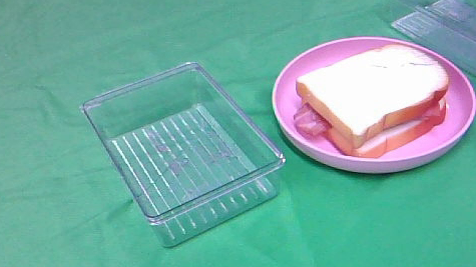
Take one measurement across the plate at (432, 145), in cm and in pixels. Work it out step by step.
Physical size ≈ 20.7 cm
Edges: (273, 105), (475, 105)
Size in pixels = 475 - 273 = 202 px
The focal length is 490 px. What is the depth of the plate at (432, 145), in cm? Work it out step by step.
Depth = focal length · physical size / size in pixels = 490 · 20.7 / 202 = 50.2 cm
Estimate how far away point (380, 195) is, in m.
0.471
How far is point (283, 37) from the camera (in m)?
0.660
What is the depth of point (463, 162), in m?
0.494
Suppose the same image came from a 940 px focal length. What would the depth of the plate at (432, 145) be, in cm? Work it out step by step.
Depth = focal length · physical size / size in pixels = 940 · 20.7 / 202 = 96.3 cm
